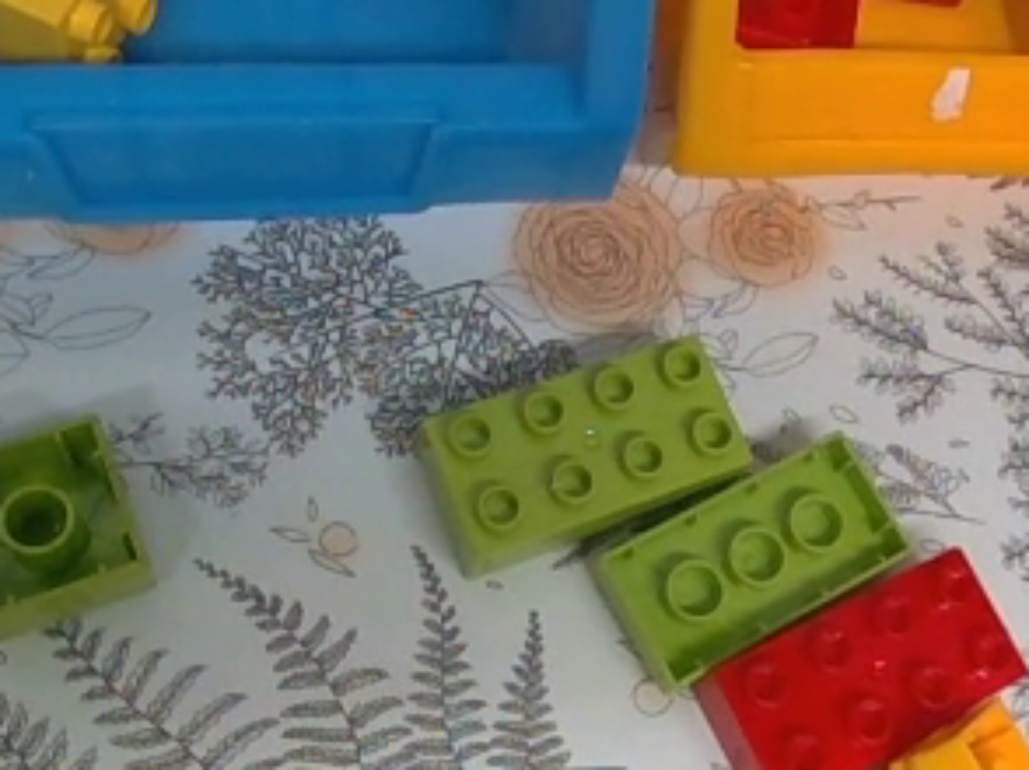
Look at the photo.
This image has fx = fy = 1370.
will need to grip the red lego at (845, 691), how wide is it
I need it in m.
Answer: 0.033 m
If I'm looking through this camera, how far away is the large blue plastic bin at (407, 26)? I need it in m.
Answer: 0.325 m
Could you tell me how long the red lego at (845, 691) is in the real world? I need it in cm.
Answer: 6.5 cm
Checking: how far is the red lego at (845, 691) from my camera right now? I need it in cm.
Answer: 28.0 cm
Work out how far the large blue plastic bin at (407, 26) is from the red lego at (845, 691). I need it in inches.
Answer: 7.3 in
